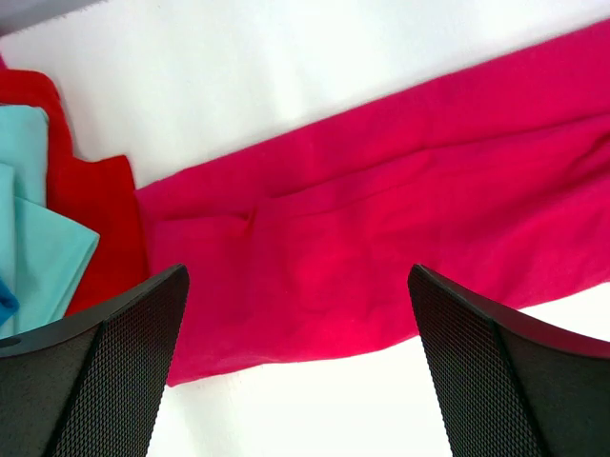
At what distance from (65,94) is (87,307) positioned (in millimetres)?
163

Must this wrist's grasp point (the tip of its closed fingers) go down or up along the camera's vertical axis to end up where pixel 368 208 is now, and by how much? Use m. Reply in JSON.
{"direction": "up", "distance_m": 0.034}

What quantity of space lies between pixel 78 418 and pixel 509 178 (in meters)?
0.27

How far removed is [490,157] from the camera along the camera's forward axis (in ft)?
0.83

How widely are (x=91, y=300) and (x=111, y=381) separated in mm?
186

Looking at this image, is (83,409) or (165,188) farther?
(165,188)

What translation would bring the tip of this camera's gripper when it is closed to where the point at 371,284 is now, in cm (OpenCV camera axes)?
(4.8, 1.9, 10.8)

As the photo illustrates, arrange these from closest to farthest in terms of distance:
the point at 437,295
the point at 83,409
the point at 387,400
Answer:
the point at 83,409, the point at 437,295, the point at 387,400

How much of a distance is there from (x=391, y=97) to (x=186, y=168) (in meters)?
0.15

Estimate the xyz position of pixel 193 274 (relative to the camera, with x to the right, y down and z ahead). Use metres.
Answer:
(-0.080, 0.031, 0.264)

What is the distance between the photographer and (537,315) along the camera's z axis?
0.26 metres

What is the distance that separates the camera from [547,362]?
0.223ft

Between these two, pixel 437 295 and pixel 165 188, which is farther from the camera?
pixel 165 188

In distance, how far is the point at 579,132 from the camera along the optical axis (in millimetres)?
250

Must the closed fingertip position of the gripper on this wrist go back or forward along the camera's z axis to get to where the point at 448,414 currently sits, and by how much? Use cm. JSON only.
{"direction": "back", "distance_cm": 3.5}

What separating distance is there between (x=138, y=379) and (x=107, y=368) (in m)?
0.02

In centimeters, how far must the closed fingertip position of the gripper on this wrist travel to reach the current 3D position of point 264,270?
10.8

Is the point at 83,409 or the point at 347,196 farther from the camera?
the point at 347,196

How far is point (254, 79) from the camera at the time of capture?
0.27m

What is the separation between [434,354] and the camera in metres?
0.13

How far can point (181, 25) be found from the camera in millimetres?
277

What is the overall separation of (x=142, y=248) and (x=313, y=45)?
195 mm

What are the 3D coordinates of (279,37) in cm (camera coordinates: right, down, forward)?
(-1.9, -14.1, 27.2)

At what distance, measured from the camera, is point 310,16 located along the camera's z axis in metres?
0.27

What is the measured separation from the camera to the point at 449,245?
253 mm

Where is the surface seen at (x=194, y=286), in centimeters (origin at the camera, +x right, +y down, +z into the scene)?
(-7.8, 3.9, 26.1)

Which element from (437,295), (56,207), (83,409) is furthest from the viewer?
(56,207)
